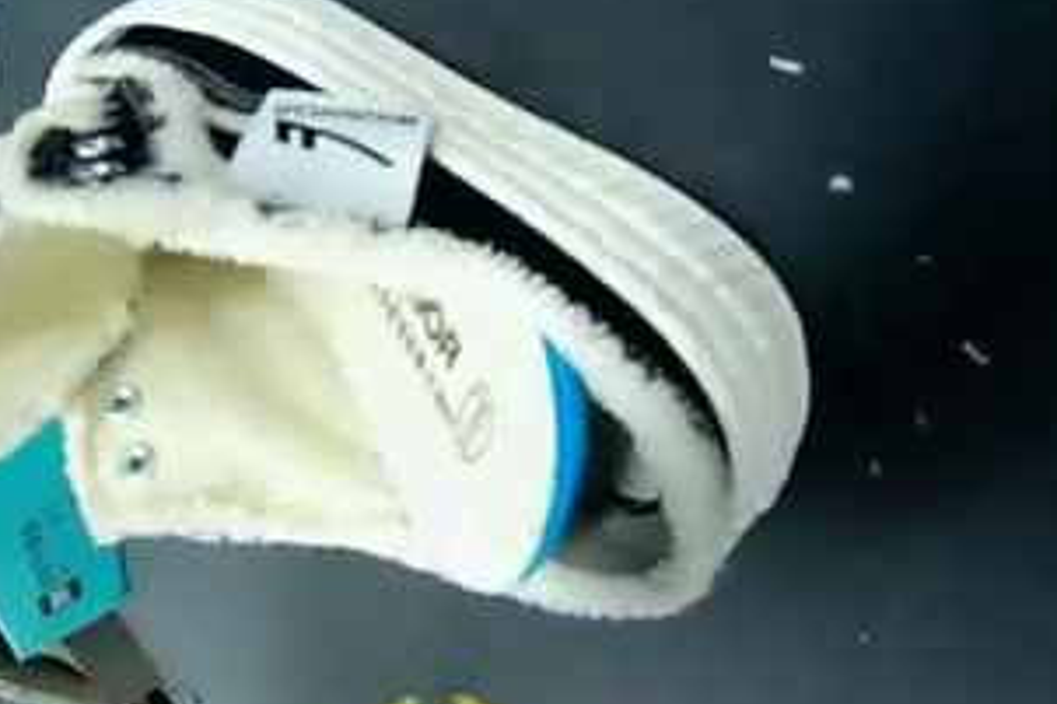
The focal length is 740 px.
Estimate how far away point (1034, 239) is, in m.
0.087
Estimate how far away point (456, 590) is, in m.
0.254
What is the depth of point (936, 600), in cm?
12.5
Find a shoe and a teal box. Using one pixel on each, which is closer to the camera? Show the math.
Shoe: pixel (530, 394), depth: about 11.8 cm
Teal box: pixel (47, 579), depth: about 59.4 cm
Depths: 11.8 < 59.4
Closer: shoe
